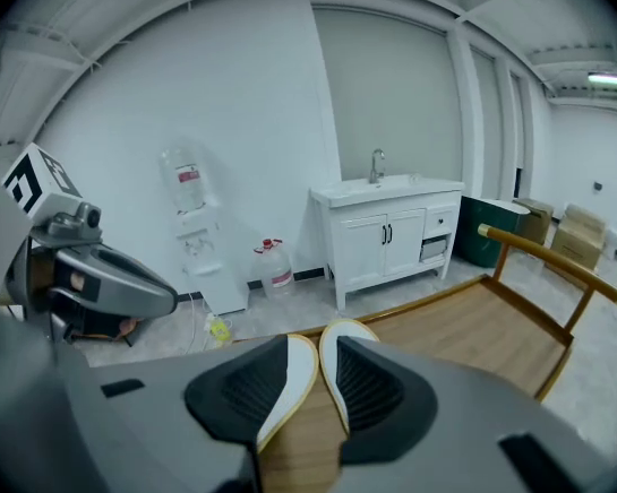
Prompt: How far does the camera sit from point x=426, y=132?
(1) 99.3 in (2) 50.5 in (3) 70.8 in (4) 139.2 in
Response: 2

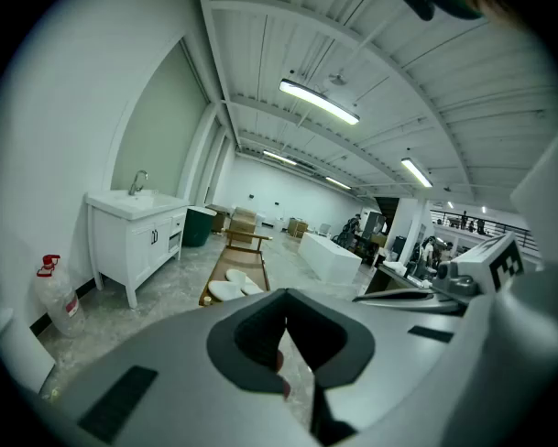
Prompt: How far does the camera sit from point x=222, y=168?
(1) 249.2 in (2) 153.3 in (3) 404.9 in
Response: 2

